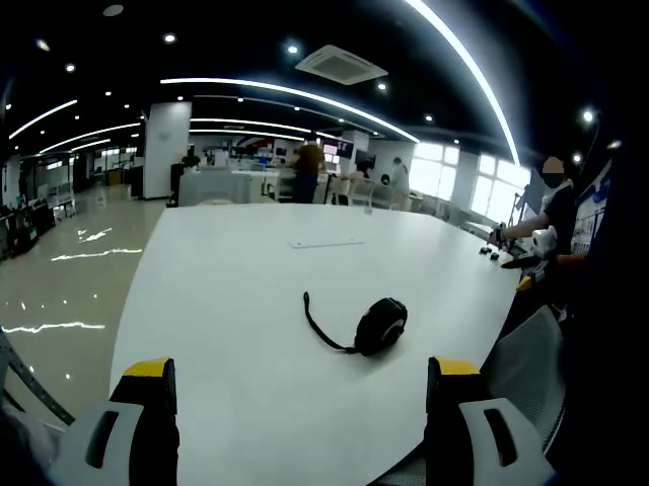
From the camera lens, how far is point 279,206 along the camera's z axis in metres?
1.146

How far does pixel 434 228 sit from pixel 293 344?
1.440 m

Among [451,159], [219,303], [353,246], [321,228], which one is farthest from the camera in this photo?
[451,159]

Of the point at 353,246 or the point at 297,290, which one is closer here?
the point at 297,290

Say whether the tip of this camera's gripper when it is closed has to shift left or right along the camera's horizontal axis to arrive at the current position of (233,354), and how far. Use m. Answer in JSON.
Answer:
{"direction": "left", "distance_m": 0.120}

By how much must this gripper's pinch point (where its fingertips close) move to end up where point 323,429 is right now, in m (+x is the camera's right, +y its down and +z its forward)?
(0.008, 0.144, 0.077)

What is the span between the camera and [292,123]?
5914 mm

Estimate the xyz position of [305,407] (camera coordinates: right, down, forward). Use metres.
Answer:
(-0.010, 0.187, 0.220)

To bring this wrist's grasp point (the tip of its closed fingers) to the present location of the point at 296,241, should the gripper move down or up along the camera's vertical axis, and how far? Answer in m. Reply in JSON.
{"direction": "up", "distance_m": 0.109}

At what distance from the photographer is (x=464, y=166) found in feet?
13.710

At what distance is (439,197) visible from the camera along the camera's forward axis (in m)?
4.929

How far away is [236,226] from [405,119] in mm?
5586

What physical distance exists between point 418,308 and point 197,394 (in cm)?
46.4

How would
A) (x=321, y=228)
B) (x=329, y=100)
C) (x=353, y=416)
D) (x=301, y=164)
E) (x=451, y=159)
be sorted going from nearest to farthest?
(x=353, y=416)
(x=321, y=228)
(x=301, y=164)
(x=329, y=100)
(x=451, y=159)

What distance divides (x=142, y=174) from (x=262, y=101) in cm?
359.9

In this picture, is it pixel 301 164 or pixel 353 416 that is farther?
pixel 301 164

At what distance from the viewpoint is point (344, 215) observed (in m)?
1.183

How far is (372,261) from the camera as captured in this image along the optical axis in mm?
653

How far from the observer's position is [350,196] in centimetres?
333.8

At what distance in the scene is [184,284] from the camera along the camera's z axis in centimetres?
39.9

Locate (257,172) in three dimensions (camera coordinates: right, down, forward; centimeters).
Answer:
(-94.4, -140.2, 332.2)

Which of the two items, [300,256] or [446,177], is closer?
[300,256]

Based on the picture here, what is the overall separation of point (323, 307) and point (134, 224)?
13.565 ft

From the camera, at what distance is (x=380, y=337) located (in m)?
0.291

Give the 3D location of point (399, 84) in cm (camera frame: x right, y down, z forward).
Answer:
(155.7, -314.7, 276.7)

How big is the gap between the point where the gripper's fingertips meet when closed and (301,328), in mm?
246

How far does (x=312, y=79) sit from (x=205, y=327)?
14.582 ft
